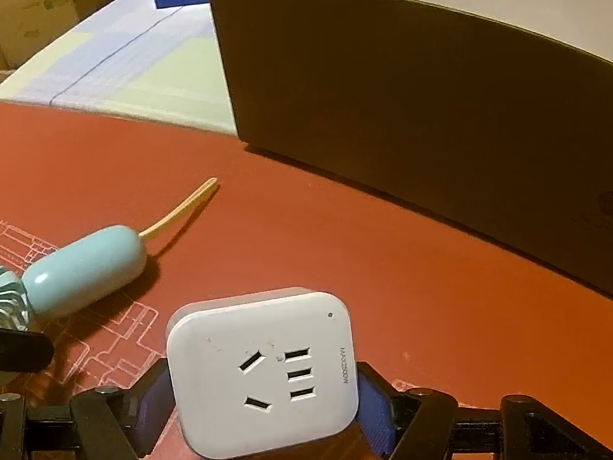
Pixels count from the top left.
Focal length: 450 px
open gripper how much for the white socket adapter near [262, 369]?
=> about 0.049m
